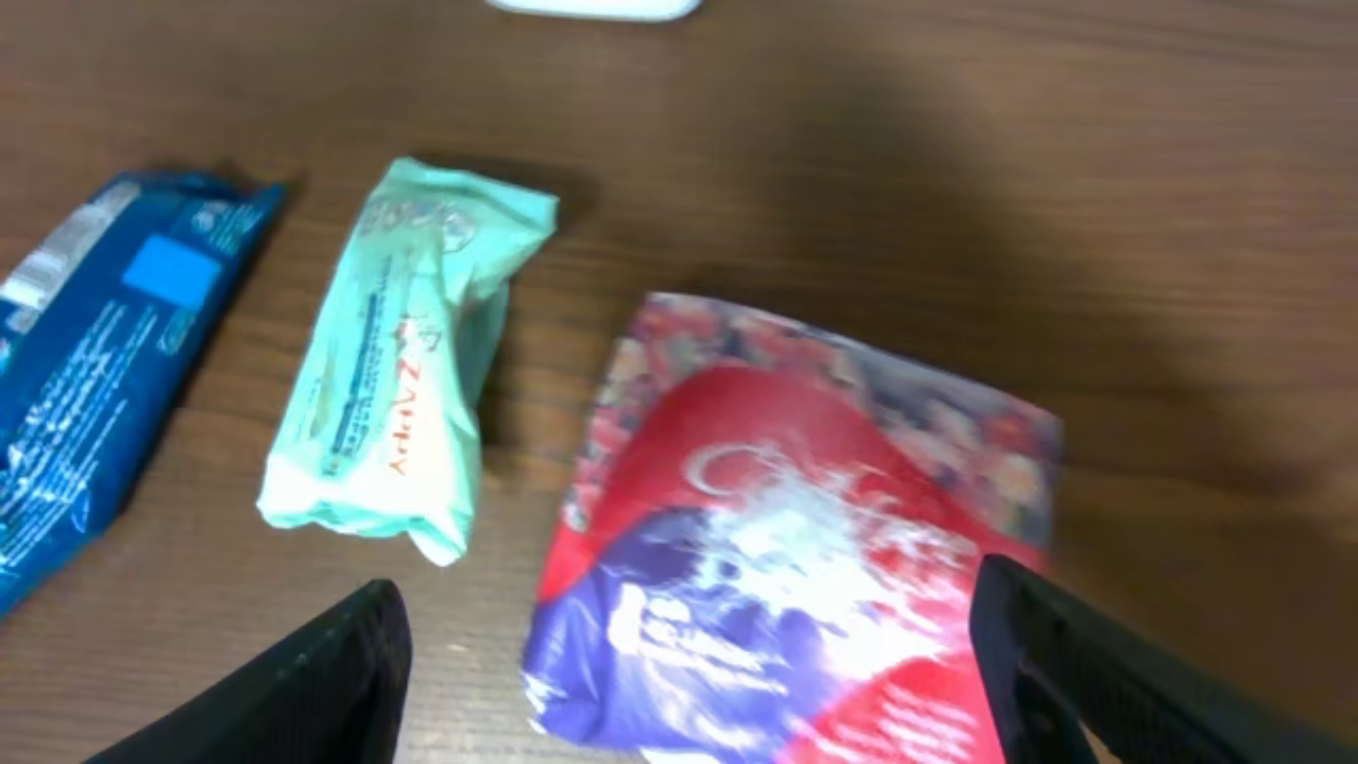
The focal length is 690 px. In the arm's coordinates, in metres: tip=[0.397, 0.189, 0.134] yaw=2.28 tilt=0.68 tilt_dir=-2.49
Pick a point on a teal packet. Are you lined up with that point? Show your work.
Teal packet: pixel (374, 455)
Where the gripper would land, going straight down: (659, 597)
Error right in the image ≈ -0.079 m
Error up in the image ≈ 0.036 m
Image right, in the arm's axes = (cos(yaw), sin(yaw)) = (cos(2.28), sin(2.28)) = (-0.651, 0.759)
Image up, in the arm's axes = (-sin(yaw), cos(yaw)) = (-0.759, -0.651)
Move = error right * image right + error up * image up = -0.079 * (-0.651, 0.759) + 0.036 * (-0.759, -0.651) = (0.024, -0.083) m
New position = tip + move = (0.397, 0.189) + (0.024, -0.083) = (0.421, 0.106) m
Length of the move = sqrt(0.024^2 + (-0.083)^2) = 0.086 m
Lined up (within 0.02 m)? 0.086 >= 0.02, so no
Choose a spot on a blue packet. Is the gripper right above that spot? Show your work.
Blue packet: pixel (115, 296)
Where the gripper would land, going straight down: (659, 597)
Error right in the image ≈ -0.165 m
Error up in the image ≈ 0.085 m
Image right, in the arm's axes = (cos(yaw), sin(yaw)) = (cos(2.28), sin(2.28)) = (-0.651, 0.759)
Image up, in the arm's axes = (-sin(yaw), cos(yaw)) = (-0.759, -0.651)
Move = error right * image right + error up * image up = -0.165 * (-0.651, 0.759) + 0.085 * (-0.759, -0.651) = (0.043, -0.181) m
New position = tip + move = (0.397, 0.189) + (0.043, -0.181) = (0.440, 0.008) m
Length of the move = sqrt(0.043^2 + (-0.181)^2) = 0.186 m
Lined up (within 0.02 m)? 0.186 >= 0.02, so no
